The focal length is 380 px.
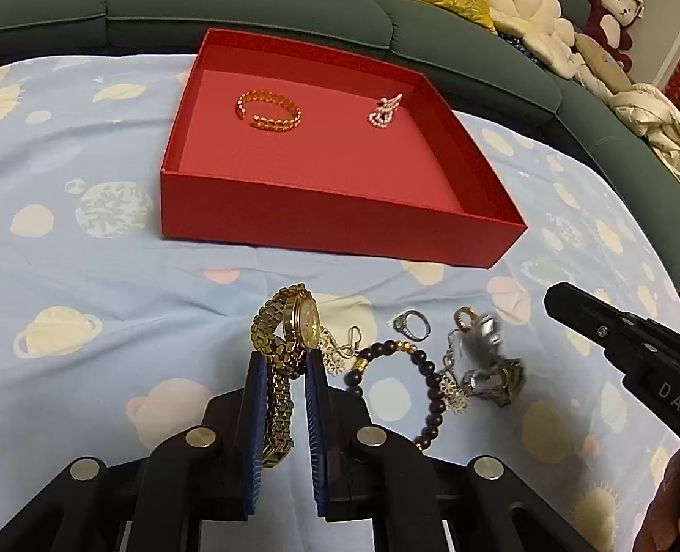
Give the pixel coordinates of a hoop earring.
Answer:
[464, 316]

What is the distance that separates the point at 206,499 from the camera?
6.0 cm

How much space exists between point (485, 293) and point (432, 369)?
88mm

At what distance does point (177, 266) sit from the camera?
19.4cm

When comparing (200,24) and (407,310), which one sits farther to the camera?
(200,24)

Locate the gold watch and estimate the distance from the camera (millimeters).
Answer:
(293, 334), 123 millimeters

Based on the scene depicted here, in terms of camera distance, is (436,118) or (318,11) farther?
(318,11)

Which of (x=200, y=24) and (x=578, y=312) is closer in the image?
(x=578, y=312)

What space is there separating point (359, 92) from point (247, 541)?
41.2 centimetres

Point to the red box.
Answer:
(337, 221)

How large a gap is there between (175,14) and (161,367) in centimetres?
83.1

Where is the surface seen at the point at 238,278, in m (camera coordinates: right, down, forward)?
(-0.055, 0.001, 0.202)

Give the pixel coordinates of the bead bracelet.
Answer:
(438,398)

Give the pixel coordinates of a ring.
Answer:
(411, 322)

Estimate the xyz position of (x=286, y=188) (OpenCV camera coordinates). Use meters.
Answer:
(-0.027, -0.044, 0.187)

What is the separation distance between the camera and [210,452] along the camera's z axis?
0.069 metres

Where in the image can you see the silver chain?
(492, 380)

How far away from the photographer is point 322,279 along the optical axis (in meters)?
0.222

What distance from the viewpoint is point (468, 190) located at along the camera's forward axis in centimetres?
31.1

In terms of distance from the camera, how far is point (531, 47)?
43.31 inches

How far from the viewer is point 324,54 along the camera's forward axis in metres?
0.345

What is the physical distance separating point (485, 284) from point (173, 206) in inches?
8.62

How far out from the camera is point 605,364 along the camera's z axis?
0.894 ft
